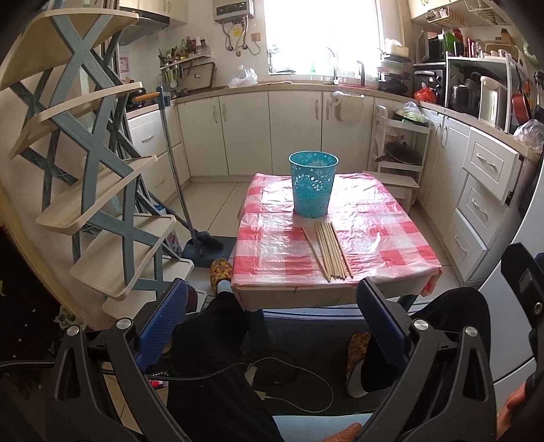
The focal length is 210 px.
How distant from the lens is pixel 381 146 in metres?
1.18

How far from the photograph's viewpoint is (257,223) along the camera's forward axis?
1.855ft

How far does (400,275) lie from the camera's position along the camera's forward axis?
379 millimetres

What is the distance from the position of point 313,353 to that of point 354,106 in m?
1.34

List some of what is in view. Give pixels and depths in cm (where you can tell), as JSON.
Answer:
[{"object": "cream-and-blue tiered shelf rack", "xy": [88, 163]}, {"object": "orange-tipped handle", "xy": [177, 177], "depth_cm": 71.7}, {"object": "red-and-white checked plastic cover", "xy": [384, 235], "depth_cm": 49.7}, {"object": "teal perforated plastic basket", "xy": [313, 184], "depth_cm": 51.0}]

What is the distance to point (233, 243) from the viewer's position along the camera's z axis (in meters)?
1.13

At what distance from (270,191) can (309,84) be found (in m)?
0.98

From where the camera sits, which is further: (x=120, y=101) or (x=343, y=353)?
(x=343, y=353)

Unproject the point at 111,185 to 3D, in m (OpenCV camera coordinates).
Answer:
(-0.269, -0.060, 0.276)

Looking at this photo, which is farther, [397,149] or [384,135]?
[397,149]

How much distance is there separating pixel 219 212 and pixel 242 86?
3.212 feet

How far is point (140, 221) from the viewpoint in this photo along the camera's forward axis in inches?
18.83

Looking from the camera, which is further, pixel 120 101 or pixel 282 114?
pixel 282 114

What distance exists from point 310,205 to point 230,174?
1276mm

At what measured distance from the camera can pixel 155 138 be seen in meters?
1.23

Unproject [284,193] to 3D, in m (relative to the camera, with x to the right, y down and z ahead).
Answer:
(0.045, -0.091, 0.692)

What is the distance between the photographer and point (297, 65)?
1.55m

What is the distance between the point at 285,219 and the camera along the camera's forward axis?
0.58 m
